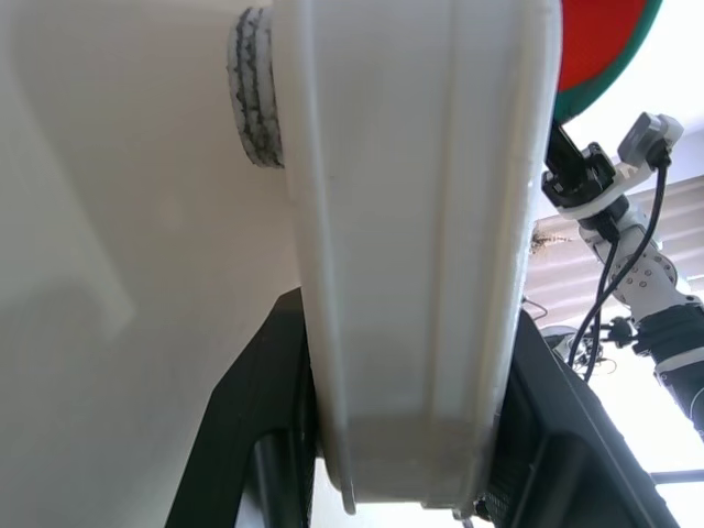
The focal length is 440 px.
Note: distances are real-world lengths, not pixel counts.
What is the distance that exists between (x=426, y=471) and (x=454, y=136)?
1.89 inches

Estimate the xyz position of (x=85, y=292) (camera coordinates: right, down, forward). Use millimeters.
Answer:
(-59, 6, 96)

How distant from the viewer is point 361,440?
63 mm

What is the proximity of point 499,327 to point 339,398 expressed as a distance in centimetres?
2.4

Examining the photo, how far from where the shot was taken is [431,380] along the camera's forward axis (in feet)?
0.190

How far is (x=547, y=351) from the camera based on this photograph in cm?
6.4

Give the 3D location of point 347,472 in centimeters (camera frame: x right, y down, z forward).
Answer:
(-0.1, 3.2, 6.7)

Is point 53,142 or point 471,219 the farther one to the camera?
point 53,142

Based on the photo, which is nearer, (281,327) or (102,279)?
(281,327)

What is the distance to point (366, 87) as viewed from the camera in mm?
50

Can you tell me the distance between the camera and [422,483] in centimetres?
6.5

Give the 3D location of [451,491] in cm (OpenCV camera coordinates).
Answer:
(1.5, 3.5, 6.6)

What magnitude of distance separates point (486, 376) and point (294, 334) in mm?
29

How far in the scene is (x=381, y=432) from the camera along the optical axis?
0.204ft

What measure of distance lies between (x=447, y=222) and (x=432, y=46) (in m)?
0.020

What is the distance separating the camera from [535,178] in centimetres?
5.1

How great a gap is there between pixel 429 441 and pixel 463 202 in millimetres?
34

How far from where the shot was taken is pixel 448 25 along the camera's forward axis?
1.89 inches

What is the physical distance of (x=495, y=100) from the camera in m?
0.050

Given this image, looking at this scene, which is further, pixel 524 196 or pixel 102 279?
pixel 102 279

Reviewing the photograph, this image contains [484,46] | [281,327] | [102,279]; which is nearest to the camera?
[484,46]

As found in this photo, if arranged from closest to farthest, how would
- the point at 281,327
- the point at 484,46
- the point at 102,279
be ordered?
the point at 484,46, the point at 281,327, the point at 102,279
